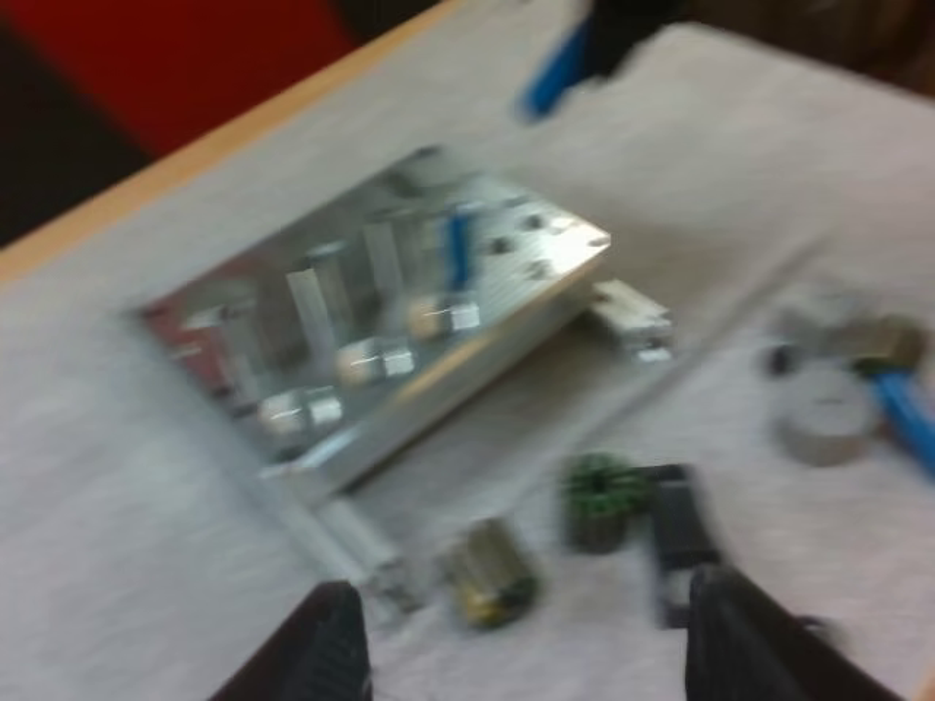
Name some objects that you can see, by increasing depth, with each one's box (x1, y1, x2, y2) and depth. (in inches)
blue handle tool: [522, 18, 590, 120]; 14.9 in
green round part: [562, 453, 650, 553]; 17.3 in
black plastic part: [646, 464, 726, 629]; 17.4 in
blue handle tool: [871, 371, 935, 478]; 18.4 in
grey metal cylinder: [773, 364, 882, 466]; 18.4 in
silver metal rod: [216, 308, 273, 405]; 19.5 in
silver metal rod: [286, 269, 340, 386]; 20.5 in
silver metal block: [150, 148, 611, 491]; 20.8 in
silver metal rod: [364, 215, 409, 337]; 22.4 in

